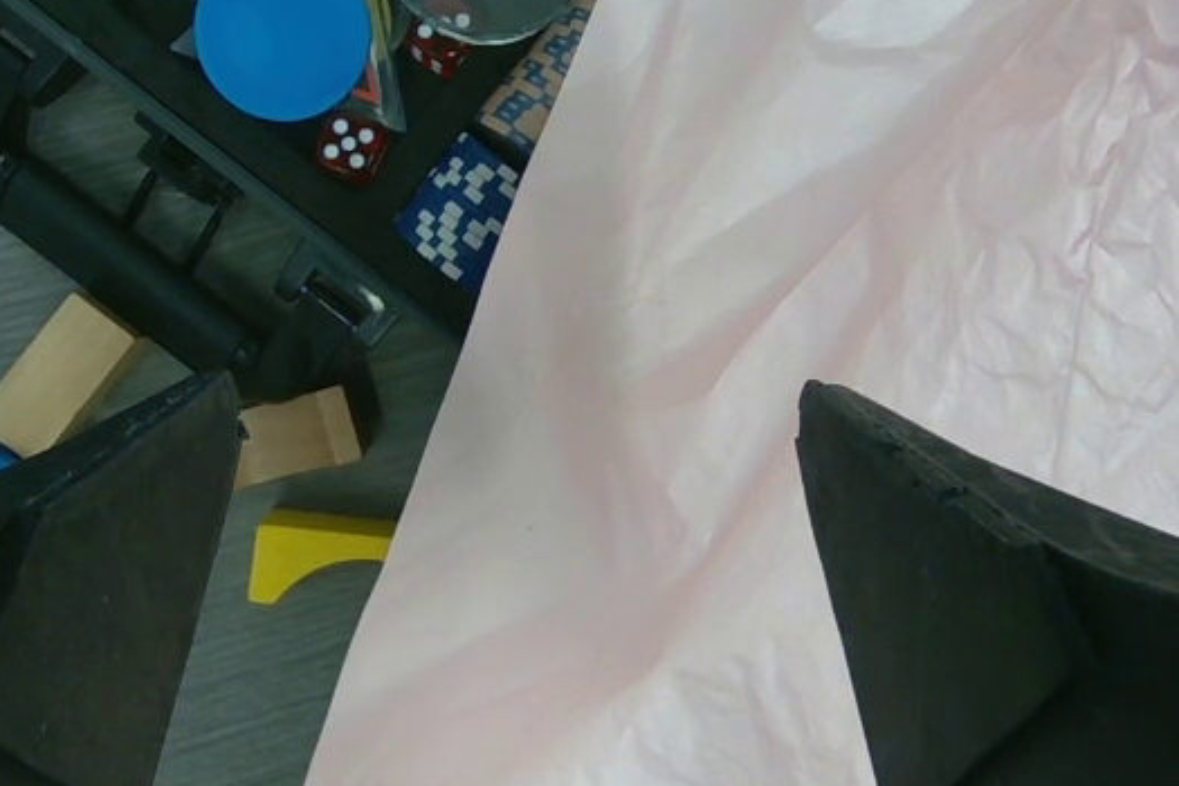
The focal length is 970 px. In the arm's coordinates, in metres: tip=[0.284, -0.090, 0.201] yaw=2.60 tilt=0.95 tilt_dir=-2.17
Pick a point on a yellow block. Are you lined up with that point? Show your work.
Yellow block: at (304, 542)
Where the gripper would land, going straight down: (491, 379)
Error right in the picture ≈ -0.053 m
Error up in the picture ≈ -0.053 m
Picture right, in the arm's axes = (cos(yaw), sin(yaw)) = (cos(2.60), sin(2.60)) = (-0.857, 0.516)
Picture up, in the arm's axes = (-sin(yaw), cos(yaw)) = (-0.516, -0.857)
Move = error right × picture right + error up × picture up = -0.053 × (-0.857, 0.516) + (-0.053) × (-0.516, -0.857) = (0.073, 0.018) m
Goal = tip + move = (0.284, -0.090) + (0.073, 0.018) = (0.357, -0.072) m
Distance to move = √(0.073² + 0.018²) = 0.075 m
Lined up (within 0.02 m)? 0.075 ≥ 0.02, so no
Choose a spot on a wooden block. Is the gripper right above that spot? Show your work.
Wooden block: at (79, 355)
Where the gripper would land, going straight down: (491, 379)
Error right in the picture ≈ -0.123 m
Error up in the picture ≈ 0.004 m
Picture right, in the arm's axes = (cos(yaw), sin(yaw)) = (cos(2.60), sin(2.60)) = (-0.857, 0.516)
Picture up, in the arm's axes = (-sin(yaw), cos(yaw)) = (-0.516, -0.857)
Move = error right × picture right + error up × picture up = -0.123 × (-0.857, 0.516) + 0.004 × (-0.516, -0.857) = (0.103, -0.067) m
Goal = tip + move = (0.284, -0.090) + (0.103, -0.067) = (0.387, -0.157) m
Distance to move = √(0.103² + (-0.067)²) = 0.123 m
Lined up (within 0.02 m)? 0.123 ≥ 0.02, so no
